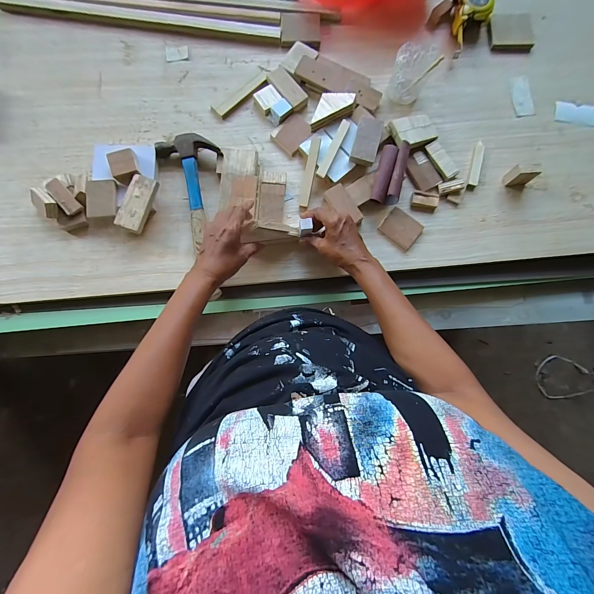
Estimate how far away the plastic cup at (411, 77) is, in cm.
53.0
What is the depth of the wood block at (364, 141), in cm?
51.3
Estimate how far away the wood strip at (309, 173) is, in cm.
51.7
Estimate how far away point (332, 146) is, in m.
0.52
